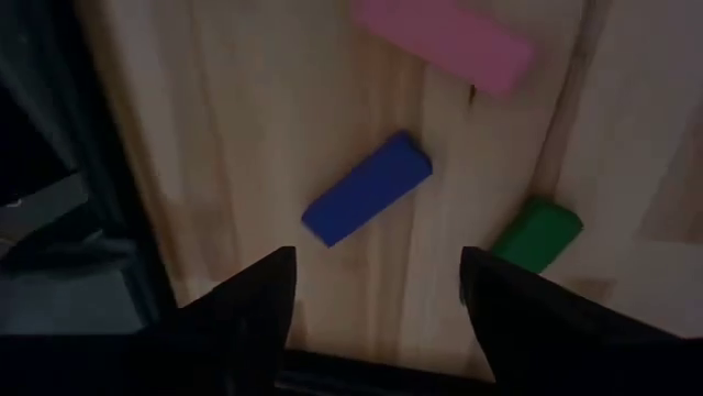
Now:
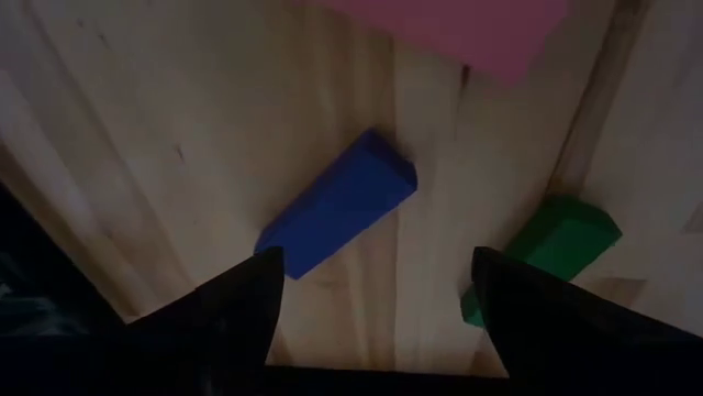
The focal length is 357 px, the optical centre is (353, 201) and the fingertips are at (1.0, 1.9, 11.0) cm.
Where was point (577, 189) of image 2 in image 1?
[552, 192]
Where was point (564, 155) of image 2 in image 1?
[541, 162]
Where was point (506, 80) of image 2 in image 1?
[499, 98]
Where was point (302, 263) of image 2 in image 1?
[334, 232]
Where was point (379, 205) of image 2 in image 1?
[400, 185]
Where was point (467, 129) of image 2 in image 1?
[472, 137]
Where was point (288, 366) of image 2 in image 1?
[302, 351]
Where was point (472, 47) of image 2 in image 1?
[477, 72]
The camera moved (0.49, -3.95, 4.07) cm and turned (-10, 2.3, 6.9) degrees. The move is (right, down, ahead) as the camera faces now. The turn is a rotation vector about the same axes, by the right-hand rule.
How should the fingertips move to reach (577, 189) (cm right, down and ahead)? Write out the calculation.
Match in image 1: (552, 192)
Lens distortion: small
Without the rotation = (552, 192) rotated by (10, -2.3, -6.9) degrees = (532, 106)
Shift in y = 106 - 189 = -83 px
Pixels from centre = 106 - 201 = -95 px
Depth = (focal length * move down - pixels from centre * move ahead) / shift = (357 * (-3.95) - (-95) * 4.07) / (-83) = (-1410.15 - (-386.65)) / (-83) = -1023.5 / (-83) = 12.3 cm
Right of the camera = (x - centre x) * depth / focal length = (577 - 353) * 12.3 / 357 = 7.7 cm
Down from the camera = (y - centre y) * depth / focal length = (189 - 201) * 12.3 / 357 = -0.4 cm
From the fingertips = (right, down, depth) - fingertips = (7.7, -0.4, 12.3) - (1.0, 1.9, 11.0) = (6.7, -2.3, 1.3) cm
Between the fingers? no
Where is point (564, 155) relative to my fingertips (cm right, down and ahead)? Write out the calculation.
Match in image 1: (541, 162)
Lens distortion: small
Without the rotation = (541, 162) rotated by (10, -2.3, -6.9) degrees = (520, 76)
Shift in y = 76 - 155 = -79 px
Pixels from centre = 76 - 201 = -125 px
Depth = (focal length * move down - pixels from centre * move ahead) / shift = (357 * (-3.95) - (-125) * 4.07) / (-79) = (-1410.15 - (-508.75)) / (-79) = -901.4 / (-79) = 11.4 cm
Right of the camera = (x - centre x) * depth / focal length = (564 - 353) * 11.4 / 357 = 6.7 cm
Down from the camera = (y - centre y) * depth / focal length = (155 - 201) * 11.4 / 357 = -1.5 cm
From the fingertips = (right, down, depth) - fingertips = (6.7, -1.5, 11.4) - (1.0, 1.9, 11.0) = (5.7, -3.4, 0.4) cm
Between the fingers? no
